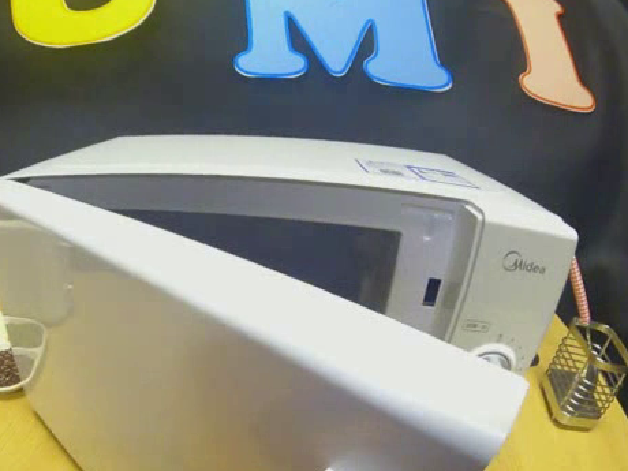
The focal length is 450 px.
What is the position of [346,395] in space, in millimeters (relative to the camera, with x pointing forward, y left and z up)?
(104, -10, -43)

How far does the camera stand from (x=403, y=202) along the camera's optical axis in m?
0.275

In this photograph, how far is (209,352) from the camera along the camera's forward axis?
0.433ft

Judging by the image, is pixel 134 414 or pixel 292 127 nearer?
pixel 134 414

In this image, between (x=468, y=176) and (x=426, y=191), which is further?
(x=468, y=176)

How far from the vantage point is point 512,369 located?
0.922 ft

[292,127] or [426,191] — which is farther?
[292,127]

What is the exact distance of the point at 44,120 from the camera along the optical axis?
0.662m

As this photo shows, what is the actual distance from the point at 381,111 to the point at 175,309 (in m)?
0.633

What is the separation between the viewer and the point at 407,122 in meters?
0.699

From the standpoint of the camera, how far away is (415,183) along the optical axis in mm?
287

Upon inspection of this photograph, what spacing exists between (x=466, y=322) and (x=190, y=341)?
0.197 m

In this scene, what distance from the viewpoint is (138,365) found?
16.1 cm

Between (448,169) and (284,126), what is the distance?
374 mm

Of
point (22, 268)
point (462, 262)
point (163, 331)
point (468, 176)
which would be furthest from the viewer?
point (468, 176)

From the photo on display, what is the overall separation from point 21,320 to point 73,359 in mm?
84

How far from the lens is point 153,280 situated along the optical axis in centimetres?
14.2

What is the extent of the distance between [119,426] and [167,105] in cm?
62.0

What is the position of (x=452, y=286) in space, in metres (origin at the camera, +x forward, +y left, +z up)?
(0.279, -0.091, -0.031)

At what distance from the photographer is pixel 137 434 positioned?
17.6 cm

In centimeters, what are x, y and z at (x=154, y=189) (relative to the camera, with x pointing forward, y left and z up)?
(27.0, 9.7, 3.5)

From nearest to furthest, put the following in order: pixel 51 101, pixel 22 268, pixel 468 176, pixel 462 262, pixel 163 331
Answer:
1. pixel 163 331
2. pixel 22 268
3. pixel 462 262
4. pixel 468 176
5. pixel 51 101

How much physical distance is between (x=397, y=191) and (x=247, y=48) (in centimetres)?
51.0
